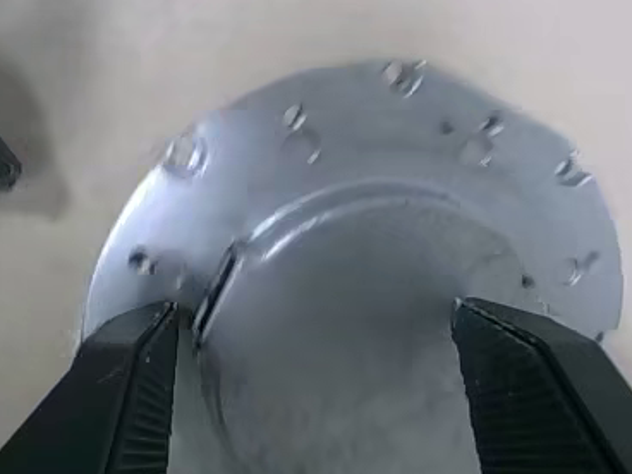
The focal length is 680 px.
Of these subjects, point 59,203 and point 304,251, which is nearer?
point 304,251

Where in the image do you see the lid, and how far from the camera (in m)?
[366, 162], 0.108 m

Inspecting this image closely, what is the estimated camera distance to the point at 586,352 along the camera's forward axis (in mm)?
79

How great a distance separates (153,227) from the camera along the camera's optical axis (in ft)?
0.33

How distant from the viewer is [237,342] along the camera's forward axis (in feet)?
0.33

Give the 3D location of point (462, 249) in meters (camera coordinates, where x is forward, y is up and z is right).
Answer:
(0.107, -0.002, 0.022)

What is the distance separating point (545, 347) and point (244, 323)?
0.137ft

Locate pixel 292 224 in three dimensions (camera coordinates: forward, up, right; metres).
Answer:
(0.102, 0.002, -0.003)

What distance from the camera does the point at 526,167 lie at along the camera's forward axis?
116 mm

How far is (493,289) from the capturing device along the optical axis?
10.9 cm

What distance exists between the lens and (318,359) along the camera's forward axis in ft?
0.34

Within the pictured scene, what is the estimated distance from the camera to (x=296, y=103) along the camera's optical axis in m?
0.11

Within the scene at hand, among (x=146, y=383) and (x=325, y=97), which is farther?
(x=325, y=97)

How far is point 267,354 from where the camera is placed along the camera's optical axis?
10.1 cm

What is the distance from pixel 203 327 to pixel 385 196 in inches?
1.33

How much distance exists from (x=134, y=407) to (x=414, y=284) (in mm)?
51

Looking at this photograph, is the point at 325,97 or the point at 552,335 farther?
the point at 325,97
